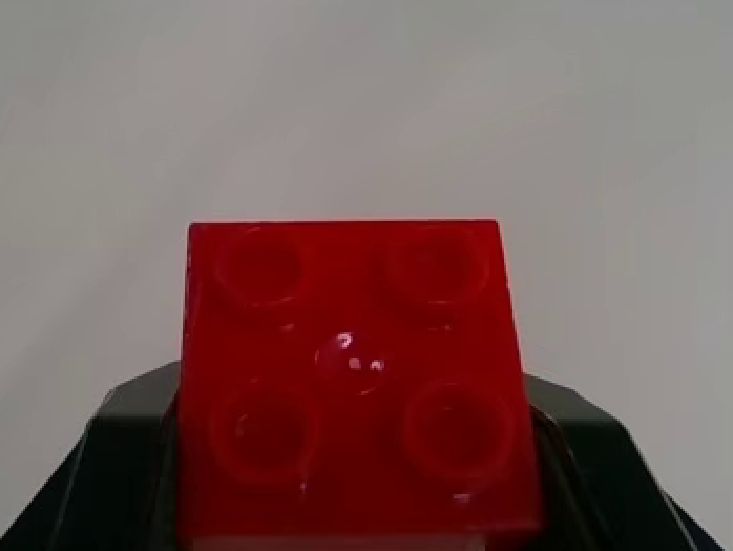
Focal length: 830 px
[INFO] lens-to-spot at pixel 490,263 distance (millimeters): 83
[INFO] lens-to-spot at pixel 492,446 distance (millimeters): 73
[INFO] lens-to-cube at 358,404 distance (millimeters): 76
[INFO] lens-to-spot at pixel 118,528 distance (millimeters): 61
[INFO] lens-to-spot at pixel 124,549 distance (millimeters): 60
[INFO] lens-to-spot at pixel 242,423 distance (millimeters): 74
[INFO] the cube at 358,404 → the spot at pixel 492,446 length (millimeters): 12
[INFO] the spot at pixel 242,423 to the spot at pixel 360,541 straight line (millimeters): 14
